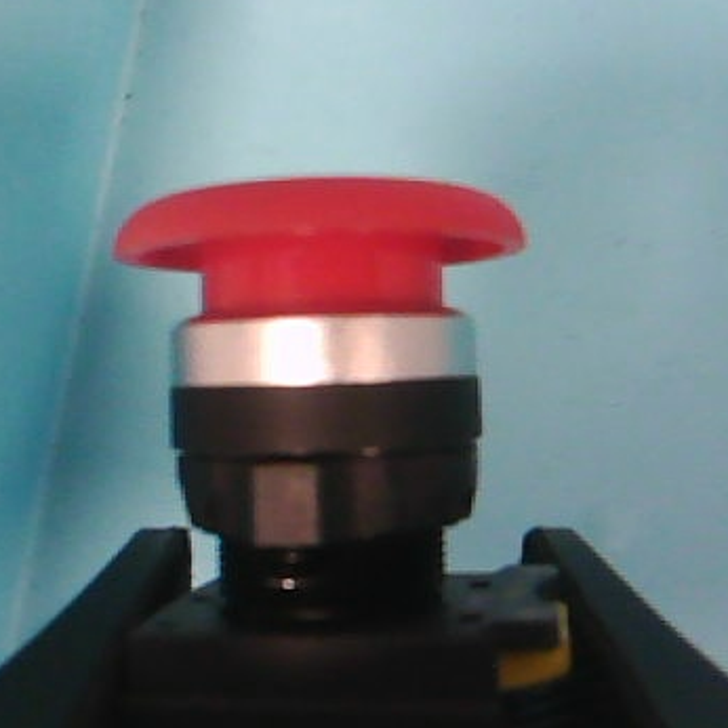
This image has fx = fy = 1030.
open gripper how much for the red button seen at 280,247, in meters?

0.012 meters

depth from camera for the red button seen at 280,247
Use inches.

3.8 inches

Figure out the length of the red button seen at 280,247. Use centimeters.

4.0 centimeters

